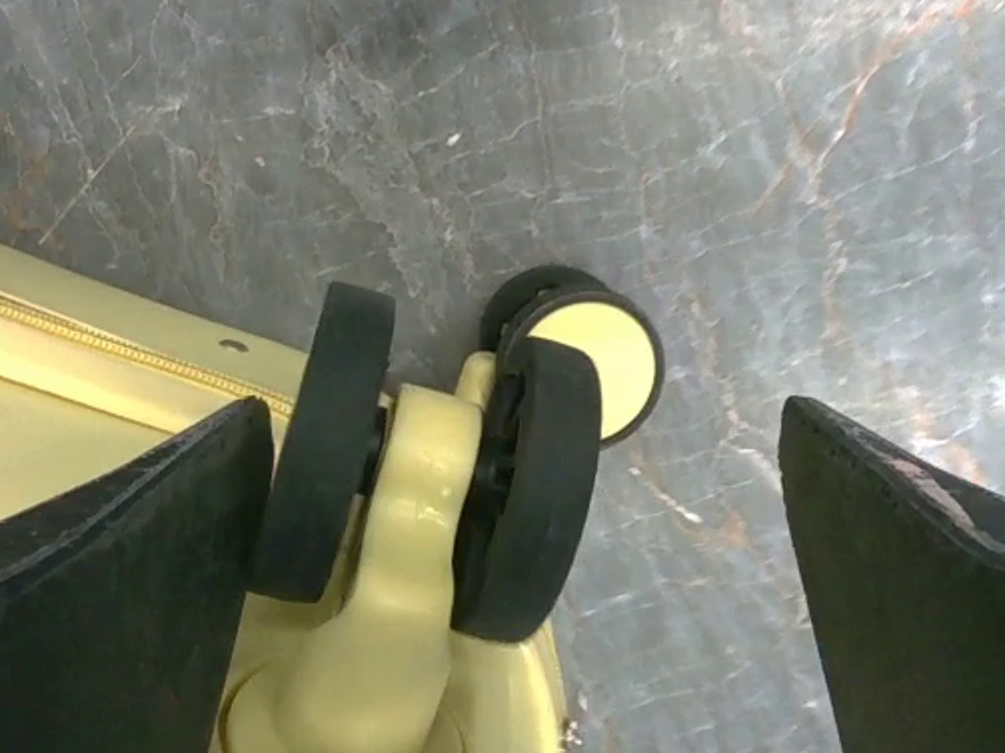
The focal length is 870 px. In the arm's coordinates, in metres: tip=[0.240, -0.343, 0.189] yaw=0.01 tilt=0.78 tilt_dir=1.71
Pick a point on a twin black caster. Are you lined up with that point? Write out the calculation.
Twin black caster: at (556, 378)
Going straight down, the gripper lands at: (525, 418)
Offset right in the image ≈ 0.006 m
Offset up in the image ≈ 0.008 m
Image right, in the arm's axes = (cos(yaw), sin(yaw)) = (cos(0.01), sin(0.01)) = (1.000, 0.010)
Image up, in the arm's axes = (-sin(yaw), cos(yaw)) = (-0.010, 1.000)
Move = offset right · image right + offset up · image up = 0.006 · (1.000, 0.010) + 0.008 · (-0.010, 1.000) = (0.006, 0.008) m
New position = tip + move = (0.240, -0.343) + (0.006, 0.008) = (0.246, -0.335) m
Length of the move = √(0.006² + 0.008²) = 0.010 m
Lined up (within 0.02 m)? 0.010 < 0.02, so yes
